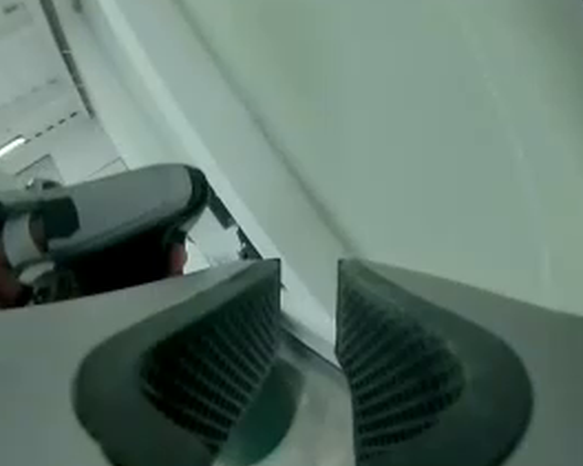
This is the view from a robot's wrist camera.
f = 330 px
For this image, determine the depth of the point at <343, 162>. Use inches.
It's 22.9 in away.
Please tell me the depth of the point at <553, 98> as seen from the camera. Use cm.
Estimated at 22.7 cm.
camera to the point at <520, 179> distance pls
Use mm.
Estimated at 320 mm.
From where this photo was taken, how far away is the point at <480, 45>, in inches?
About 9.5 in from the camera.
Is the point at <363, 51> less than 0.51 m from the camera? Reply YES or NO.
YES
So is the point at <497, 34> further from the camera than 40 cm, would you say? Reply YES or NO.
NO
